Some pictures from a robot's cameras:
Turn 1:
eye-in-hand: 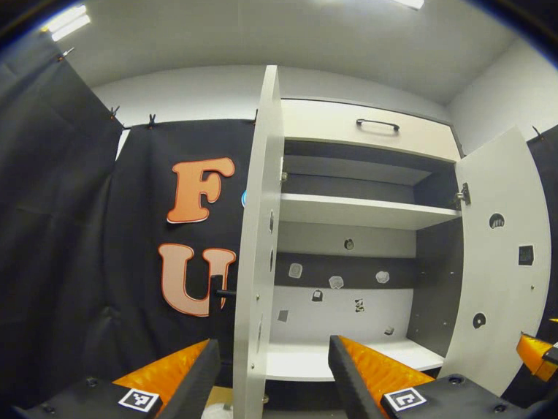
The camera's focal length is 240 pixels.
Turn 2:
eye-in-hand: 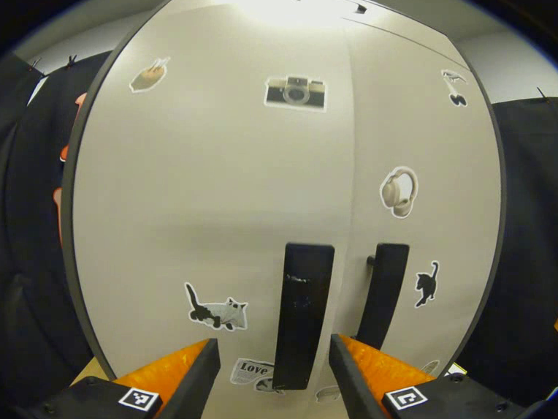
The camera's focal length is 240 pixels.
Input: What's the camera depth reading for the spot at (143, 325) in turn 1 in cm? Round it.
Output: ~73 centimetres
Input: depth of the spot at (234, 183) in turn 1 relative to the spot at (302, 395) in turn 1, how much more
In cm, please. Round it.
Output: ~43 centimetres
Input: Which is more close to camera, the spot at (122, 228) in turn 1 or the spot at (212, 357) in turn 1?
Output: The spot at (212, 357) in turn 1
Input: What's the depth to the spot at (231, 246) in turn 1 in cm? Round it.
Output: ~86 centimetres
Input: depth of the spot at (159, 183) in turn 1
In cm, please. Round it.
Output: ~91 centimetres
